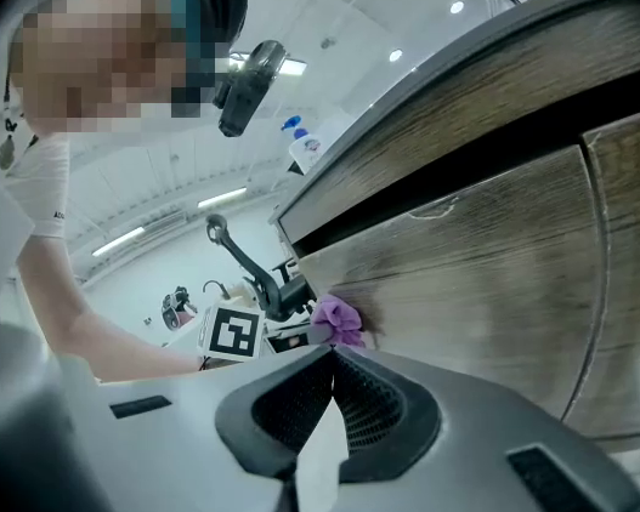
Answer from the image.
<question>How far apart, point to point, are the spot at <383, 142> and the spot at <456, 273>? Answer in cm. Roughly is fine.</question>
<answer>The vector from the spot at <383, 142> to the spot at <456, 273> has a length of 14 centimeters.</answer>
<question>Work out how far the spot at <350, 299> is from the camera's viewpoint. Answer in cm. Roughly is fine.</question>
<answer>The camera is separated from the spot at <350, 299> by 28 centimeters.</answer>
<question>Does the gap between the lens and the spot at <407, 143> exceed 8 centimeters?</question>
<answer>Yes.</answer>
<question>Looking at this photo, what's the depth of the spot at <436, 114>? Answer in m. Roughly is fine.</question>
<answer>The z-distance from the camera to the spot at <436, 114> is 0.10 meters.</answer>
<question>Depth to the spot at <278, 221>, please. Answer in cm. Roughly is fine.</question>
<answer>From where the picture was taken, the spot at <278, 221> is about 32 centimeters away.</answer>
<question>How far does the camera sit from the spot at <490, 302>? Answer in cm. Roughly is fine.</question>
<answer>The distance between the lens and the spot at <490, 302> is 13 centimeters.</answer>
